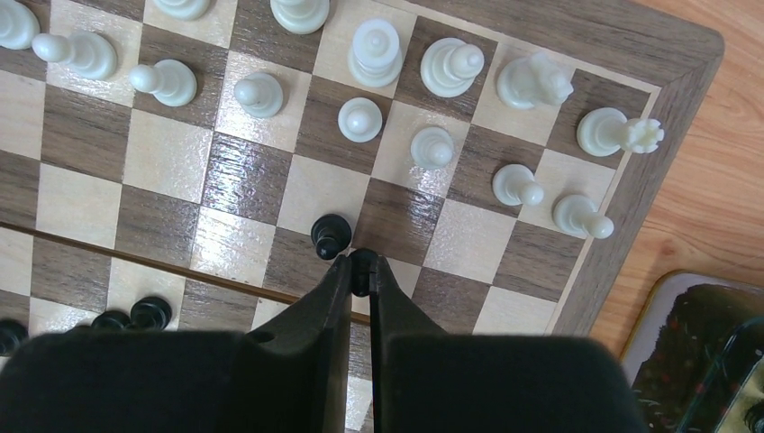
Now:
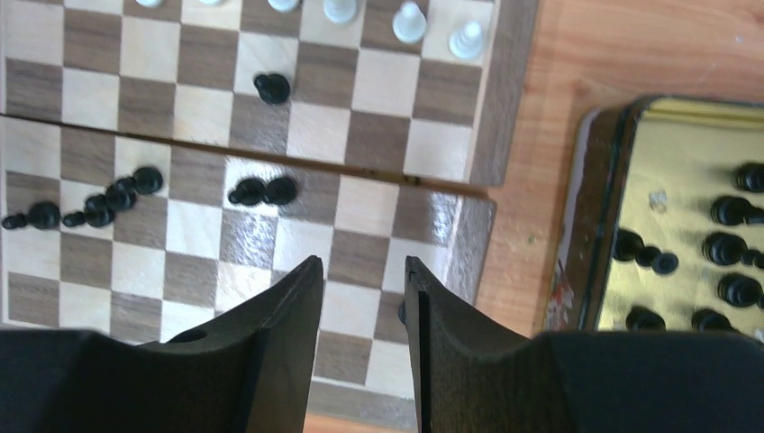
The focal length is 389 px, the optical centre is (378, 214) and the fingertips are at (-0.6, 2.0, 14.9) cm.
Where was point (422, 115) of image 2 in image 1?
[505, 283]
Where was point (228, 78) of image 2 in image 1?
[271, 209]
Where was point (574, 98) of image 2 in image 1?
[658, 257]
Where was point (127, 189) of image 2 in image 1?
[125, 325]
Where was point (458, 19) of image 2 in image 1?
[569, 181]
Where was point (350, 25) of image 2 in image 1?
[438, 170]
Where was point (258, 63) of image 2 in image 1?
[312, 196]
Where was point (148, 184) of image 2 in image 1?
[152, 319]
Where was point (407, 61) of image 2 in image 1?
[500, 221]
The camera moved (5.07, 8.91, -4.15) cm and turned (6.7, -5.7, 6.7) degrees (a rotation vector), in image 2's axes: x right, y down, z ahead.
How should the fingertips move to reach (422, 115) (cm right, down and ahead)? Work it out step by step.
Match in image 1: (505, 283)
Lens distortion: small
With the camera's turn undone = (505, 283) rotated by (-6.7, 5.7, -6.7) degrees = (564, 316)
Shift in y = 316 - 115 = 201 px
Pixels from centre = 316 - 214 = 102 px
Depth = (focal length * move down - pixels from centre * move ahead) / shift = (389 * 8.91 - 102 * (-4.15)) / 201 = (3465.99 - (-423.3)) / 201 = 3889.29 / 201 = 19.3 cm
Right of the camera = (x - centre x) * depth / focal length = (422 - 378) * 19.3 / 389 = 2.2 cm
Down from the camera = (y - centre y) * depth / focal length = (115 - 214) * 19.3 / 389 = -4.9 cm
Offset = (right, down, depth) - fingertips = (2.2, -4.9, 19.3) - (-0.6, 2.0, 14.9) = (2.8, -6.9, 4.4) cm
Would the fingertips close on that exact spot? no
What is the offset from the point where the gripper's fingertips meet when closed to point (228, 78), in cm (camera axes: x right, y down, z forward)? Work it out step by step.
Match in image 1: (271, 209)
Lens distortion: small
With the camera's turn undone = (271, 209) rotated by (-6.7, 5.7, -6.7) degrees = (314, 264)
Shift in y = 264 - 78 = 186 px
Pixels from centre = 264 - 214 = 50 px
Depth = (focal length * move down - pixels from centre * move ahead) / shift = (389 * 8.91 - 50 * (-4.15)) / 186 = (3465.99 - (-207.5)) / 186 = 3673.49 / 186 = 19.7 cm
Right of the camera = (x - centre x) * depth / focal length = (228 - 378) * 19.7 / 389 = -7.6 cm
Down from the camera = (y - centre y) * depth / focal length = (78 - 214) * 19.7 / 389 = -6.9 cm
Offset = (right, down, depth) - fingertips = (-7.6, -6.9, 19.7) - (-0.6, 2.0, 14.9) = (-7.0, -8.9, 4.8) cm
Would the fingertips close on that exact spot? no
